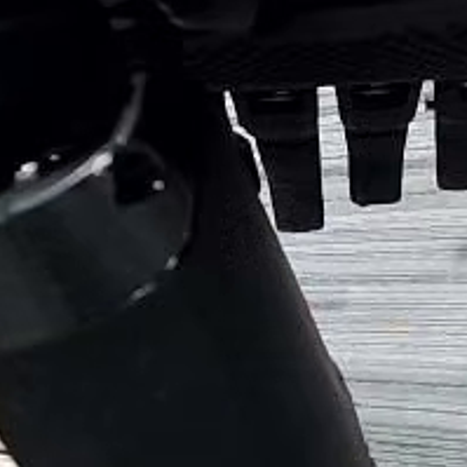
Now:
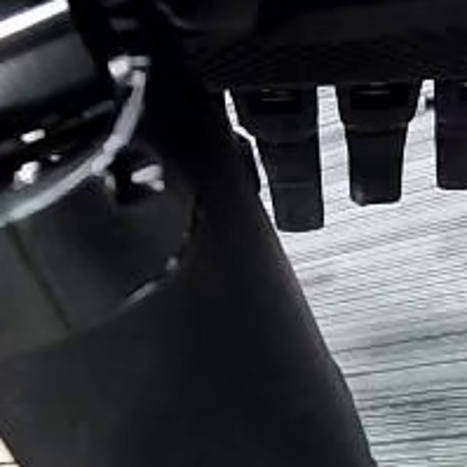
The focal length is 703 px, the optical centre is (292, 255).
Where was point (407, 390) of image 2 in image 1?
[396, 430]
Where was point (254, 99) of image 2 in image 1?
on the gripper
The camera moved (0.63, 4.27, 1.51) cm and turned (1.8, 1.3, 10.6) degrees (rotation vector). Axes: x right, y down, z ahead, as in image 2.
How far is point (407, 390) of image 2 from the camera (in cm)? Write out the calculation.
Match in image 1: (396, 430)
Lens distortion: small
Corrected for the turn = (396, 430) rotated by (-1.8, -1.3, -10.6) degrees = (413, 432)
Shift in y = 432 - 390 = 42 px
Pixels from centre = 432 - 255 = 177 px
Depth = (focal length × move down - pixels from centre × move ahead) / shift = (703 × 4.27 - 177 × 1.51) / 42 = (3001.81 - 267.27) / 42 = 2734.54 / 42 = 65.1 cm
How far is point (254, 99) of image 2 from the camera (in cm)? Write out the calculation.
Match in image 1: it moves with the camera, so can't triangulate
Depth ≈ 10.1 cm
